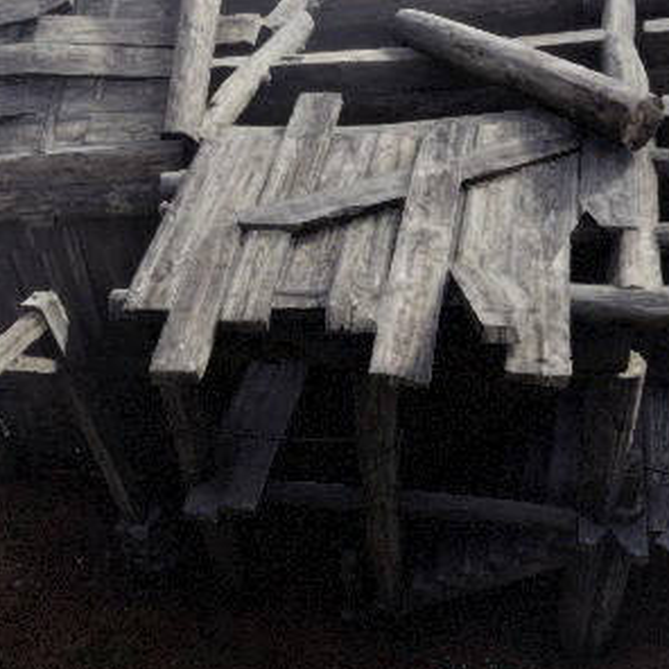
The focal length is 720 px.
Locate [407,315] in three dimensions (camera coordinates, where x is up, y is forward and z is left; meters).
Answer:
(0.10, 6.18, -0.60)

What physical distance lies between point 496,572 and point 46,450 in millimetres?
8280

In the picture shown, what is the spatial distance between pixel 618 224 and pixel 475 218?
3.97 feet

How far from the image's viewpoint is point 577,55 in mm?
9790

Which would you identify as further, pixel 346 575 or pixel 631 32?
pixel 631 32

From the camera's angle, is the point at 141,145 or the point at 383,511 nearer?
the point at 383,511

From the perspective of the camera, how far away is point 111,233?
32.0 feet

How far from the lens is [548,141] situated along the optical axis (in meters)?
7.53

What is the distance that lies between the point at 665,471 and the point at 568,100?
145 inches

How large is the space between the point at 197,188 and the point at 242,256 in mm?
1394

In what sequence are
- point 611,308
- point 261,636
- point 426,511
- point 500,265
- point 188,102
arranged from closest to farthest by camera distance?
point 611,308, point 500,265, point 426,511, point 188,102, point 261,636

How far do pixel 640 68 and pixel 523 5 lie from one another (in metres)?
5.58

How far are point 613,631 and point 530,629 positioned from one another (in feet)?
3.42

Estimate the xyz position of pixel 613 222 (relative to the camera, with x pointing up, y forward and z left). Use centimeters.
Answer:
(87, 661, -237)

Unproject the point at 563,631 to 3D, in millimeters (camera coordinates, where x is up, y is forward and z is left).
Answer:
(-3670, 8447, -2824)

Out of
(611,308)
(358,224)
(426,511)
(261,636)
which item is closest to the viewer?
(611,308)

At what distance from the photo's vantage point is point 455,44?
938 cm

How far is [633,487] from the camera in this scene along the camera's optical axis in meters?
7.25

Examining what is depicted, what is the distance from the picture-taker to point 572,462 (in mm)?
8540

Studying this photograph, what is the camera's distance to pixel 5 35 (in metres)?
10.5

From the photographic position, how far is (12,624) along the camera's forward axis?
1006cm

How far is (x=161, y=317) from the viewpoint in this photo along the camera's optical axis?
23.3 feet
